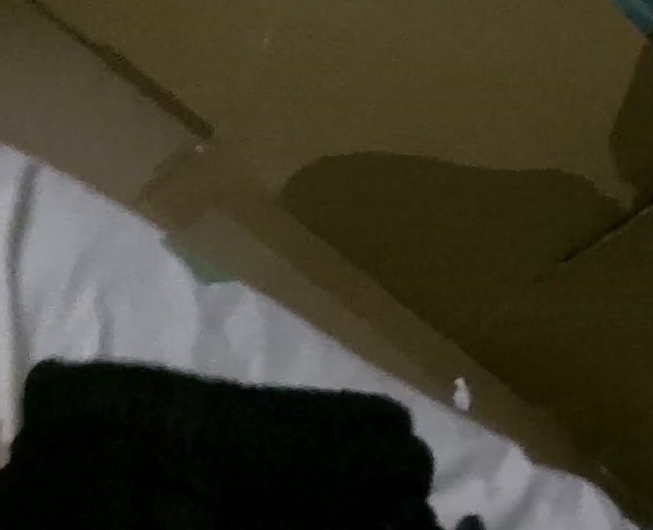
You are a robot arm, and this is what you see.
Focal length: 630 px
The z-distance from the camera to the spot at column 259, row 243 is 36cm.
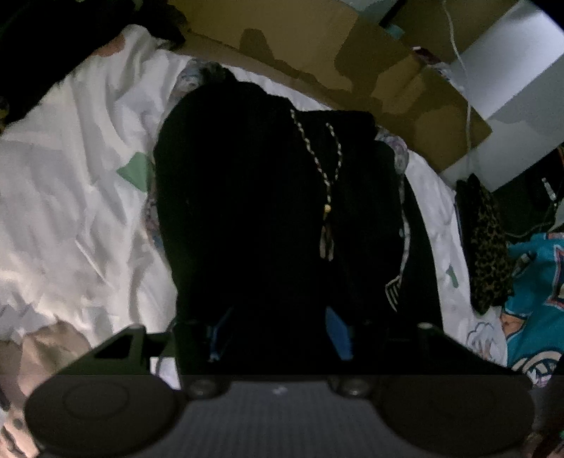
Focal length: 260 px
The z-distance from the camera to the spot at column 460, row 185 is 55cm.
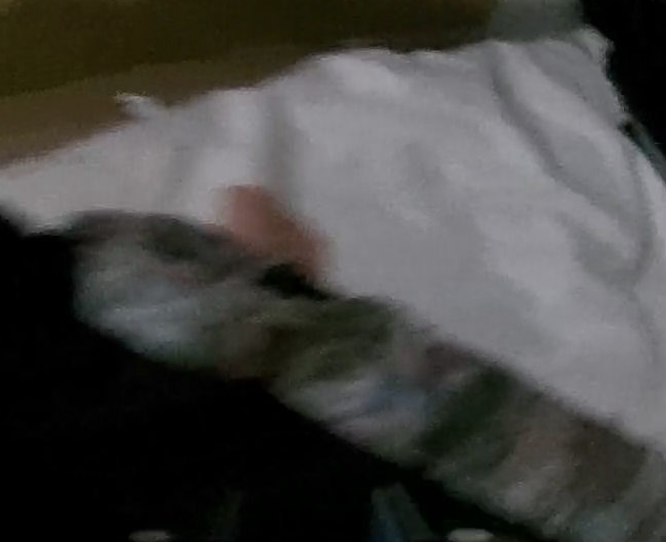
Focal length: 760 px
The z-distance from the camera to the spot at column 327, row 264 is 30cm.
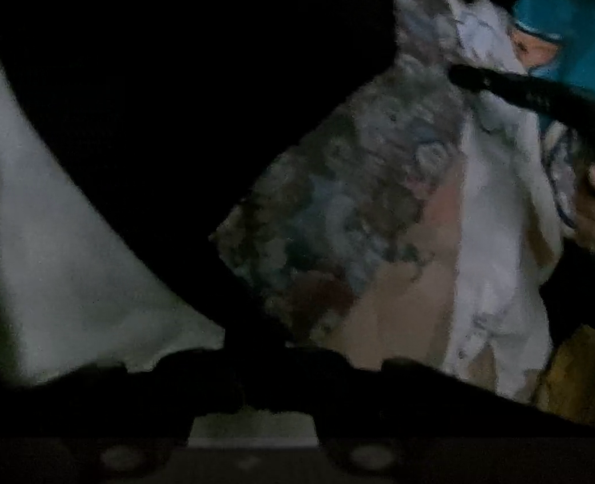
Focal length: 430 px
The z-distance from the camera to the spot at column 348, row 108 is 21cm.
